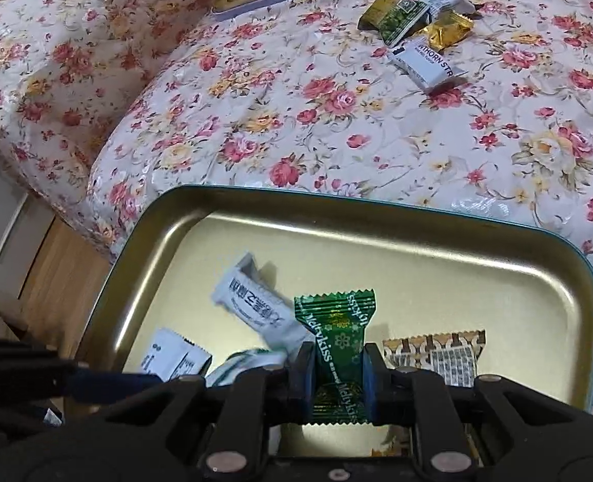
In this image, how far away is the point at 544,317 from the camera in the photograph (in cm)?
16.8

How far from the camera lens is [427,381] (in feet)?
0.280

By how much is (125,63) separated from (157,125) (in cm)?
17.0

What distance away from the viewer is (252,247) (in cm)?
27.0

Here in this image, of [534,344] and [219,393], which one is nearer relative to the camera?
[219,393]

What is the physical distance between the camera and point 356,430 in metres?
0.182

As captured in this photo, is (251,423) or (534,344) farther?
(534,344)

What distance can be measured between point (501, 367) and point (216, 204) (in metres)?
0.227

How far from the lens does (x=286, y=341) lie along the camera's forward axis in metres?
0.205

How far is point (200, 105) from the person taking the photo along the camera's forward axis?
1.213 ft

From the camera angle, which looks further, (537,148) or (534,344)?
(537,148)

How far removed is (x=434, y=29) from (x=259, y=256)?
0.761 ft

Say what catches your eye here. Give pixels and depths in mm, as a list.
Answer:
- brown patterned packet [439, 353]: 171 mm
- green candy [336, 333]: 140 mm

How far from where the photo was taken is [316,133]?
10.97 inches

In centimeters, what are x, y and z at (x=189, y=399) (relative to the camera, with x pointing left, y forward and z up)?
(2.5, 7.8, -3.5)

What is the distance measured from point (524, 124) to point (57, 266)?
176.0cm

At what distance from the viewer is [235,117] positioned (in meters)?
0.333

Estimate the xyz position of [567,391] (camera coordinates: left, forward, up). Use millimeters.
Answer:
(-131, 142, -74)
